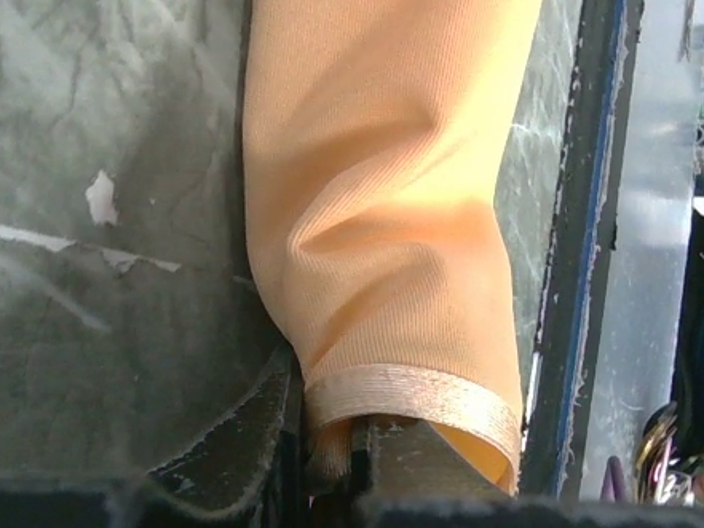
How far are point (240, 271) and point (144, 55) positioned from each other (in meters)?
0.050

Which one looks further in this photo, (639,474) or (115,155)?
(639,474)

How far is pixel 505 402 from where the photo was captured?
0.117 meters

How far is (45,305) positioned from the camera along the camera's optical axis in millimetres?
113

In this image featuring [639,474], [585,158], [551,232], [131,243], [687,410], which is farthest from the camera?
[687,410]

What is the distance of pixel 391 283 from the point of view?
12.0 cm

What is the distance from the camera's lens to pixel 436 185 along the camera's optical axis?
13.5 centimetres

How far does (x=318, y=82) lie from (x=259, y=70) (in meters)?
0.013

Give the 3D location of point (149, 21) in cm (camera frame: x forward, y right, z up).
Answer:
(12.5, -3.6, 4.4)

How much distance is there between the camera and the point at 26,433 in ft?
0.367

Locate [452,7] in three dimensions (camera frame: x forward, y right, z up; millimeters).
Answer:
(134, 20, 50)

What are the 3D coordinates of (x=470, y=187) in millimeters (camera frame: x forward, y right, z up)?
(141, 24, 16)

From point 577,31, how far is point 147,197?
28.3cm

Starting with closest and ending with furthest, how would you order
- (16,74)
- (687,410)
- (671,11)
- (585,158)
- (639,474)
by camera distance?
1. (16,74)
2. (585,158)
3. (671,11)
4. (639,474)
5. (687,410)

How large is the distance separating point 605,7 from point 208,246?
32.5 centimetres

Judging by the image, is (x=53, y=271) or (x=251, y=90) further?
(x=251, y=90)

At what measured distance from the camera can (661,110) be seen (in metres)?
0.558

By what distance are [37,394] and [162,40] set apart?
0.217ft

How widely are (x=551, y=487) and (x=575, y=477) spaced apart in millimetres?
49

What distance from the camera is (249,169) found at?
14.3 centimetres

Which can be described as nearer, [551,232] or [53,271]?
[53,271]

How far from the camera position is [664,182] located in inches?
23.71

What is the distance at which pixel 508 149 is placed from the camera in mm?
280
